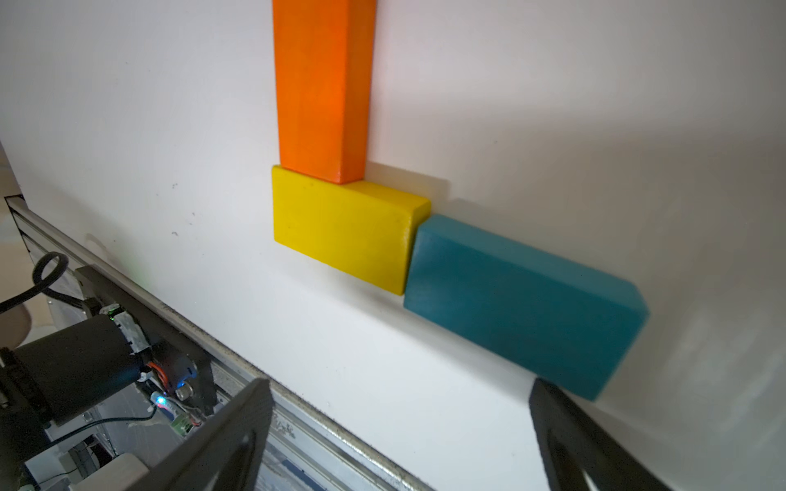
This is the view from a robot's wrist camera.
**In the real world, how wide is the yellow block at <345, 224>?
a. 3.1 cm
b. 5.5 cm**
a. 3.1 cm

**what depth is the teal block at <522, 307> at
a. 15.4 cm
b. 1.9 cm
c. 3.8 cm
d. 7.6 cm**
d. 7.6 cm

